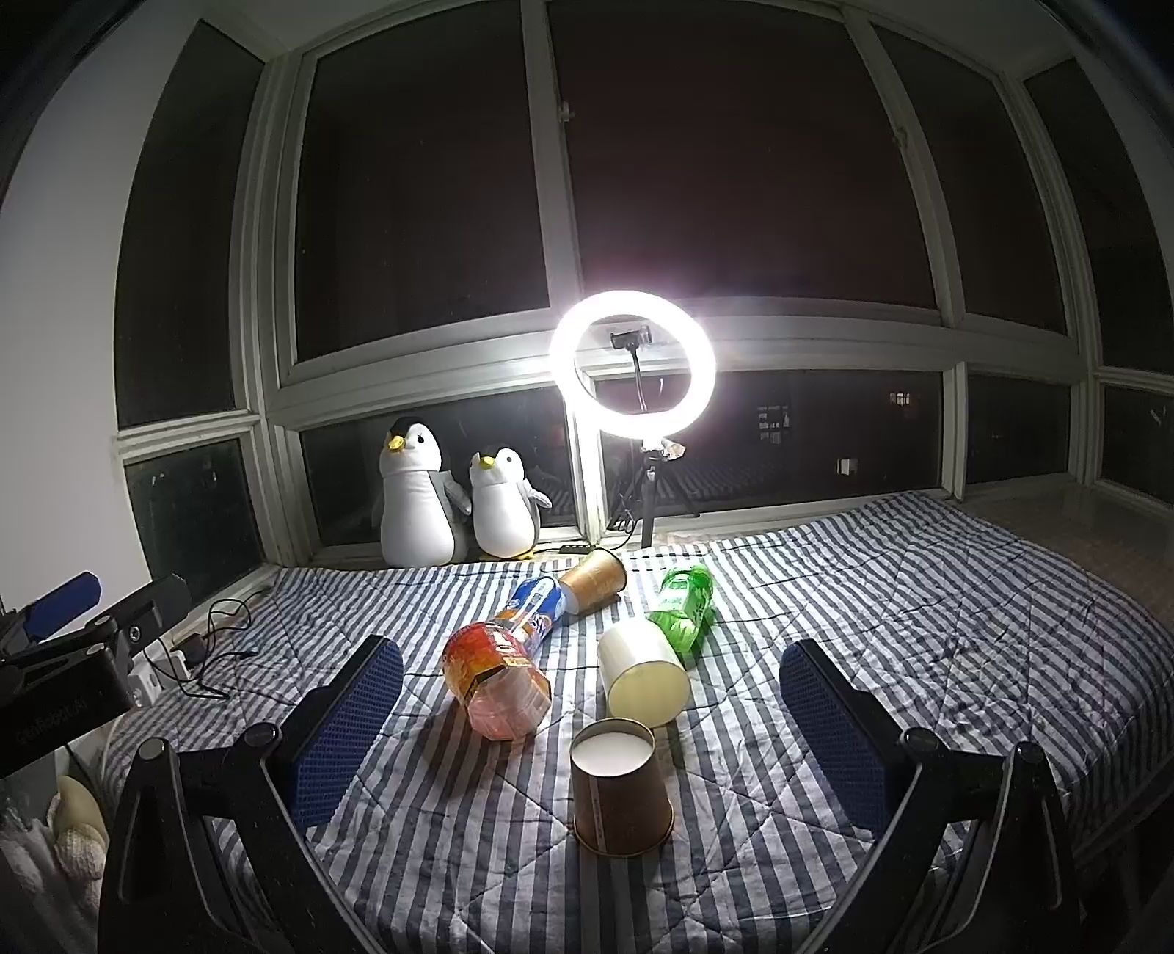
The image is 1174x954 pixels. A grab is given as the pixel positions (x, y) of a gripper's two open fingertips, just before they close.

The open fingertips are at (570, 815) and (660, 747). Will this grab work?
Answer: Yes

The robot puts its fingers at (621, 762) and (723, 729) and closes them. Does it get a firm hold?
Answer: No

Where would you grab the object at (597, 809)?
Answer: [[558, 789], [677, 776]]

